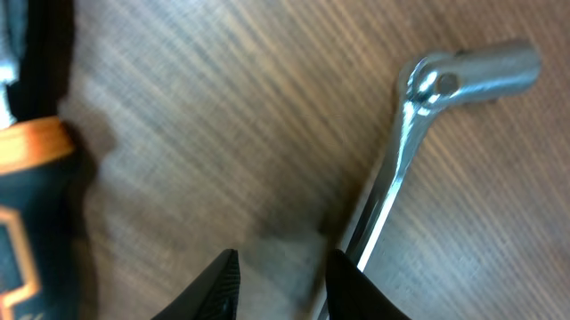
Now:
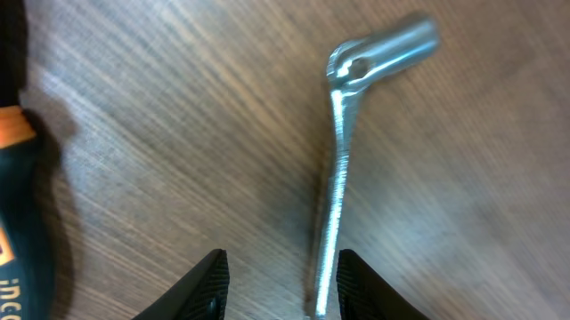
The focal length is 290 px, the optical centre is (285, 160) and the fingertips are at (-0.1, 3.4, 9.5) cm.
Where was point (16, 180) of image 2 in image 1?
[48, 201]
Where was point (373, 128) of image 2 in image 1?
[446, 154]
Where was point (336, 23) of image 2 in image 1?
[413, 36]
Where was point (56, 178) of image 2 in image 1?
[89, 199]
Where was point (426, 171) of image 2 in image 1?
[501, 204]
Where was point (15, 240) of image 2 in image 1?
[43, 267]
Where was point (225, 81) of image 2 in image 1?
[287, 96]
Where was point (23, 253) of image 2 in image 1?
[49, 283]
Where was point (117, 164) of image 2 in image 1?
[156, 187]
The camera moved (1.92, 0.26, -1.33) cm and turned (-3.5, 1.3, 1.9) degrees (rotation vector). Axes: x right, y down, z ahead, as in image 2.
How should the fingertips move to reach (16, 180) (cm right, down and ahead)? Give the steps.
Same point in image 1: (48, 201)
Lens distortion: small
Without the rotation = (48, 201) rotated by (3.5, -1.3, -1.9) degrees = (40, 192)
Shift in x = 40 − 16 = 24 px
Pixels from centre = 40 − 285 = -245 px
Depth = (focal length × move right − pixels from centre × move ahead) / shift = (290 × 1.92 − (-245) × (-1.33)) / 24 = (556.8 − 325.85) / 24 = 230.95 / 24 = 9.6 cm
Right of the camera = (x − centre x) × depth / focal length = (16 − 285) × 9.6 / 290 = -8.9 cm
Down from the camera = (y − centre y) × depth / focal length = (180 − 160) × 9.6 / 290 = 0.7 cm
Offset = (right, down, depth) − fingertips = (-8.9, 0.7, 9.6) − (-0.1, 3.4, 9.5) = (-8.8, -2.7, 0.1) cm
Would the fingertips close on that exact spot? no
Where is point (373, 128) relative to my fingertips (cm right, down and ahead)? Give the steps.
Same point in image 1: (446, 154)
Lens distortion: small
Without the rotation = (446, 154) rotated by (3.5, -1.3, -1.9) degrees = (437, 131)
Shift in x = 437 − 373 = 64 px
Pixels from centre = 437 − 285 = 152 px
Depth = (focal length × move right − pixels from centre × move ahead) / shift = (290 × 1.92 − 152 × (-1.33)) / 64 = (556.8 − (-202.16)) / 64 = 758.96 / 64 = 11.9 cm
Right of the camera = (x − centre x) × depth / focal length = (373 − 285) × 11.9 / 290 = 3.6 cm
Down from the camera = (y − centre y) × depth / focal length = (128 − 160) × 11.9 / 290 = -1.3 cm
Offset = (right, down, depth) − fingertips = (3.6, -1.3, 11.9) − (-0.1, 3.4, 9.5) = (3.7, -4.7, 2.4) cm
Would the fingertips close on that exact spot? no
